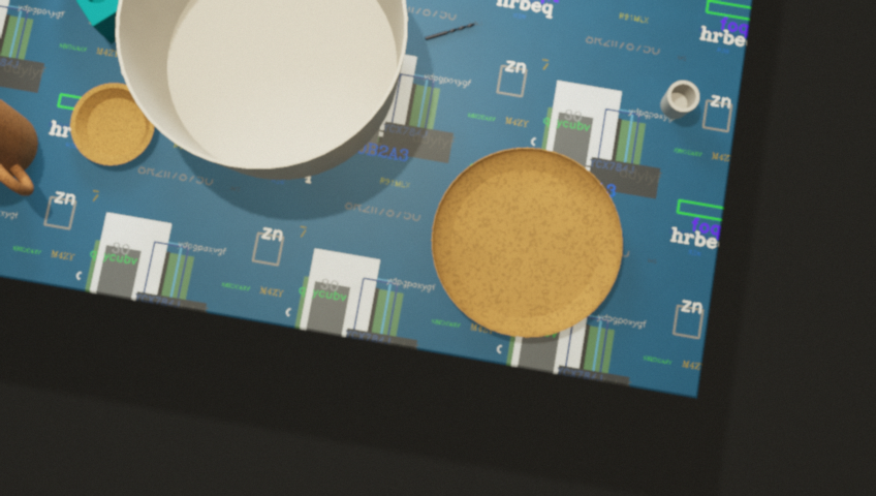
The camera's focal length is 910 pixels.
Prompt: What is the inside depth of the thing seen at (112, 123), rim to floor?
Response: 1.1cm.

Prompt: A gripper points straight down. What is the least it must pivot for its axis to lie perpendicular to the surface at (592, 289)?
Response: 29°.

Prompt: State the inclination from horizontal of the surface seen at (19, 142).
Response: 87°.

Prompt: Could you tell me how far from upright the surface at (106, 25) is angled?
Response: 0°.

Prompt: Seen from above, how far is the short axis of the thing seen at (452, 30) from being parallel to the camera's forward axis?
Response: 17°.

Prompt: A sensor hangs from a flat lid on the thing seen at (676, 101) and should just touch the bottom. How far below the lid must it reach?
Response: 2.6cm.

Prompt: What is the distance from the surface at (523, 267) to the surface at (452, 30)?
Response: 24.6cm.

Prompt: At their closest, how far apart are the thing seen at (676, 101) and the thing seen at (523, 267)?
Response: 9.8cm.

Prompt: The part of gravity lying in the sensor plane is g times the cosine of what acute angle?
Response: 83°.

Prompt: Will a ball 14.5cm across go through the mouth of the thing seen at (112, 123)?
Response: Nope.

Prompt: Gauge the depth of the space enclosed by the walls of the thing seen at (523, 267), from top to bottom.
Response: 1.5cm.

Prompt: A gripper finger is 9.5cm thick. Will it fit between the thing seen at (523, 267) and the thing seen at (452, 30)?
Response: Yep.

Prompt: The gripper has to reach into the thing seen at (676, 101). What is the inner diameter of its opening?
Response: 2.4cm.

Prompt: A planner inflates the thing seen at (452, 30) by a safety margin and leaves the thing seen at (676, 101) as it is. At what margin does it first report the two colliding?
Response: 20.0cm.

